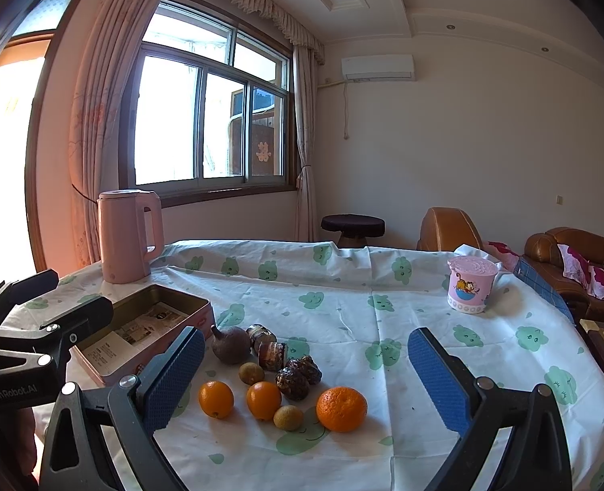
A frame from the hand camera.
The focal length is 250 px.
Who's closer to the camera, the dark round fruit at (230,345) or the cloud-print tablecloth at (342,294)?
Closer: the dark round fruit
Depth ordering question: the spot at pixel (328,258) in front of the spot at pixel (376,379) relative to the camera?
no
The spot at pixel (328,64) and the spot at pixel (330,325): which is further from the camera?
Farther: the spot at pixel (328,64)
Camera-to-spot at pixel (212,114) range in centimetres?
158 centimetres from the camera.
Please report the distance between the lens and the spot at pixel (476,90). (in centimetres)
I'd say 167 centimetres.
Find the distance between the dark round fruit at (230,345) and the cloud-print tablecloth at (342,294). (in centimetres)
Around 26 centimetres, point to point.
